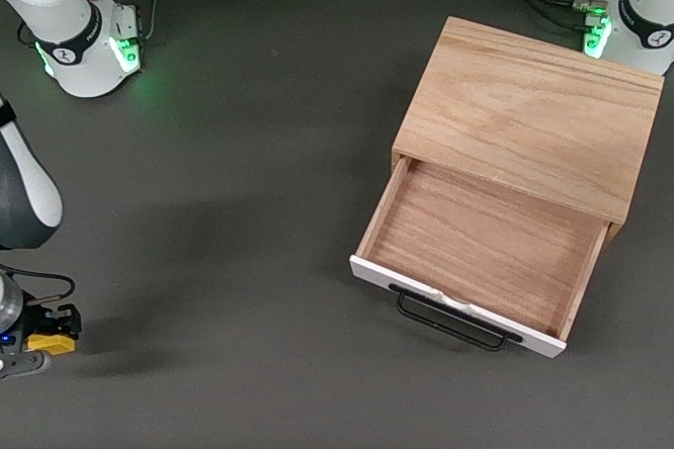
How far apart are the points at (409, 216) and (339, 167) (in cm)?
23.0
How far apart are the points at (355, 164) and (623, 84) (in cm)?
45.6
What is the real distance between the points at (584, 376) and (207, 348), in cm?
60.7
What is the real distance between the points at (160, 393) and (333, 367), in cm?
28.1
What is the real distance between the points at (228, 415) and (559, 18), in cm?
96.5
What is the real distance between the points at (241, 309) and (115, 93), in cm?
51.3
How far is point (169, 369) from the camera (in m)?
1.073
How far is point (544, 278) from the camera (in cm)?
97.8
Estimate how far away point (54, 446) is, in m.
1.031
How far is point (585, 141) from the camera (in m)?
0.947
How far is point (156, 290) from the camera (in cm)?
112.1
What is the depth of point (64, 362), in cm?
107.8
